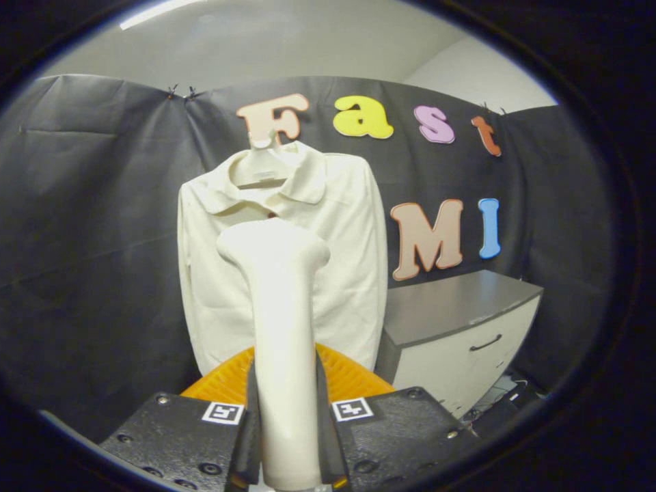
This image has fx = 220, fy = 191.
As far as I can tell, the surface at (127, 173) is 0.424 m from the camera.
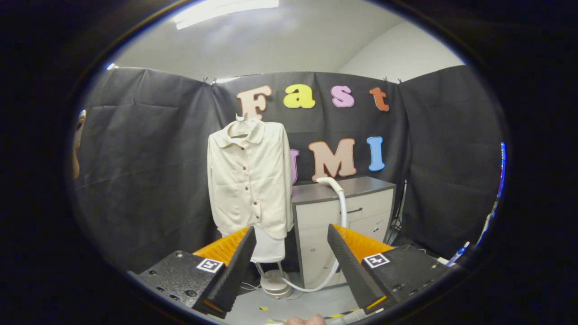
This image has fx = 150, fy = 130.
As far as I can tell, the cream button-up shirt @ (250, 180) is 0.663 m from the camera.
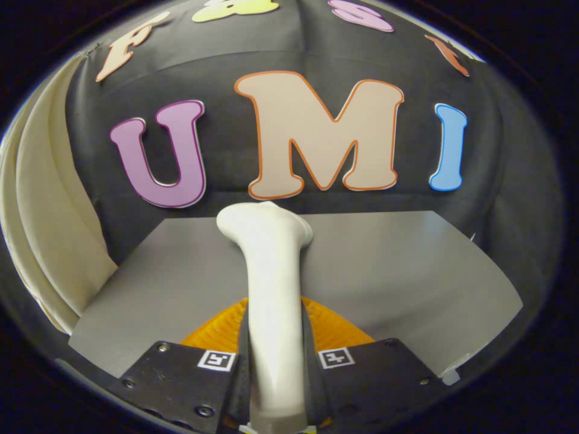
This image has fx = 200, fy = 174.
As far as I can tell, the flat grey table @ (401, 270) is 0.216 m from the camera.
